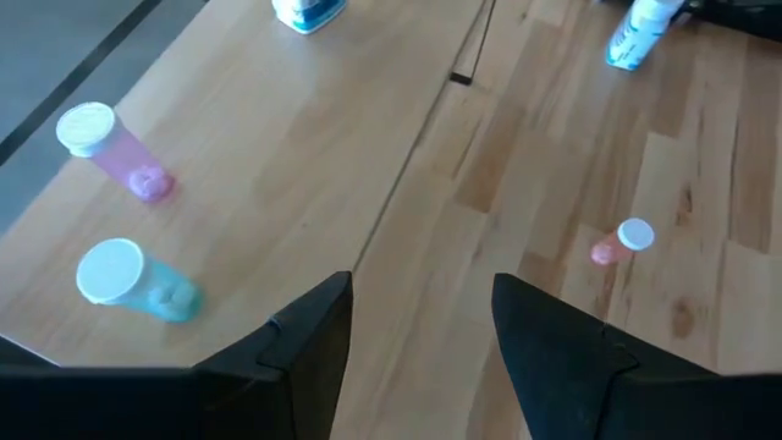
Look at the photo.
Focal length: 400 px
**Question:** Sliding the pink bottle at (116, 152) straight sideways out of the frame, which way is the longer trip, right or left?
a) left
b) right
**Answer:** b) right

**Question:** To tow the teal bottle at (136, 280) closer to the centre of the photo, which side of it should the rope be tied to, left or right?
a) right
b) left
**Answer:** a) right

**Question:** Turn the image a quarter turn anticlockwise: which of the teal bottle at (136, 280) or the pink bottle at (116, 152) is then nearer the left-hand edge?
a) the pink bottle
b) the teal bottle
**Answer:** a) the pink bottle

